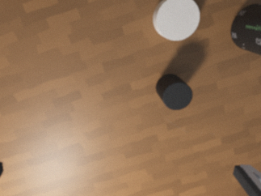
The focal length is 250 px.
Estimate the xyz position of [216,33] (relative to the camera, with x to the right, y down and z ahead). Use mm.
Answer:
(124, -94, 379)

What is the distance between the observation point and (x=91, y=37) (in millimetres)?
354

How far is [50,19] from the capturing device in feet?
1.100

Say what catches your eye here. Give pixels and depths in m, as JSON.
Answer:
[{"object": "cylinder", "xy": [173, 92], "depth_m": 0.356}]

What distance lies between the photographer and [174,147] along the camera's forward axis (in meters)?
0.443

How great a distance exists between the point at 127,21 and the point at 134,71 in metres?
0.076

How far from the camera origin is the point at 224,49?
390mm

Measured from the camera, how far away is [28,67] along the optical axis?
0.356 metres

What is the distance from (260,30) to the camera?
31.3 centimetres

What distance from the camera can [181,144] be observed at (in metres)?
0.442

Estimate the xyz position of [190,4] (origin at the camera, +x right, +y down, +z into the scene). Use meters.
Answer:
(0.078, -0.124, 0.338)

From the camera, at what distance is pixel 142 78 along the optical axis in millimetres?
388
